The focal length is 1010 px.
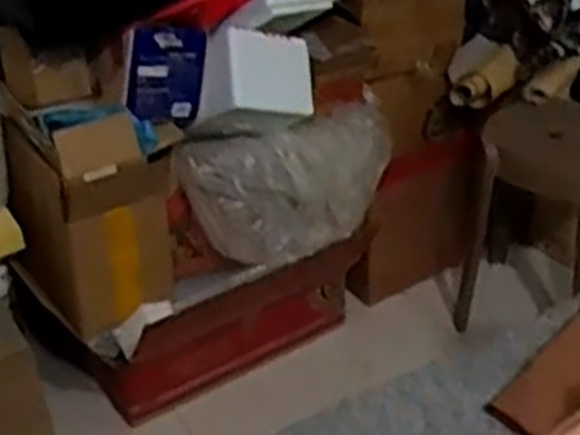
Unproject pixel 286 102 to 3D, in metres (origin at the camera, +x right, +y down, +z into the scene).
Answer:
(-0.006, -0.215, 1.882)

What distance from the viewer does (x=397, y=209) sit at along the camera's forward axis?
225.3 centimetres

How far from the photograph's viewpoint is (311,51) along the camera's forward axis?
192.5 centimetres

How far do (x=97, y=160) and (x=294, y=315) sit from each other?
2.157 ft

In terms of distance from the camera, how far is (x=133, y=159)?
1.75 m

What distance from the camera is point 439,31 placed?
2.08m

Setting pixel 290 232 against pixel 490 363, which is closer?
pixel 490 363

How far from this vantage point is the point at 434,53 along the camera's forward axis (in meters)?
2.10

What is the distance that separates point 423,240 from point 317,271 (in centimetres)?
32.9

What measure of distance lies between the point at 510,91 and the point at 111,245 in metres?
0.93

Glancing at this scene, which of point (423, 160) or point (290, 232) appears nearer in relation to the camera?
point (290, 232)

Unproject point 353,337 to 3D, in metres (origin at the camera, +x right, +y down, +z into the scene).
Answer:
(0.144, 0.275, 2.329)

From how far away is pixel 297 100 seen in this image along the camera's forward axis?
1.90 m

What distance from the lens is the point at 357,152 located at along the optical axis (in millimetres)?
1983

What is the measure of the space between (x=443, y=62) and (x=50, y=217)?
0.88 m

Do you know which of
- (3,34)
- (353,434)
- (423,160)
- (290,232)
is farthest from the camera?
(423,160)

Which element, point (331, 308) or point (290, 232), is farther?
point (331, 308)

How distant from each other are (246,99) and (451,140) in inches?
21.89

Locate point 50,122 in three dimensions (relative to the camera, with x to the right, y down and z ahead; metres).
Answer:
(-0.429, -0.171, 1.781)

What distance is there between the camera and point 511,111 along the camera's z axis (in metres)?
2.08

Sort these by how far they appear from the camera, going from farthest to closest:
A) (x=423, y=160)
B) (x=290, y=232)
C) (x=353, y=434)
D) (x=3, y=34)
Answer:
1. (x=423, y=160)
2. (x=290, y=232)
3. (x=3, y=34)
4. (x=353, y=434)

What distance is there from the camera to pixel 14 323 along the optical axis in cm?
187.8

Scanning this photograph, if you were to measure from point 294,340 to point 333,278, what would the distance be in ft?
0.56
